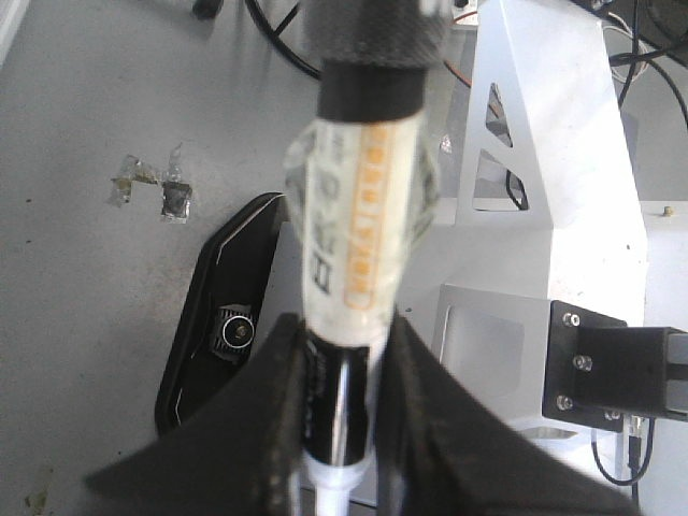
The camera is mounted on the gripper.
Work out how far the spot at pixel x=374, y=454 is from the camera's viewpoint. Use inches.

4.5 in.

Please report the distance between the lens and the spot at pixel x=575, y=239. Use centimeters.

Its depth is about 48.7 cm.

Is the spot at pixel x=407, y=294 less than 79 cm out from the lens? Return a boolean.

True

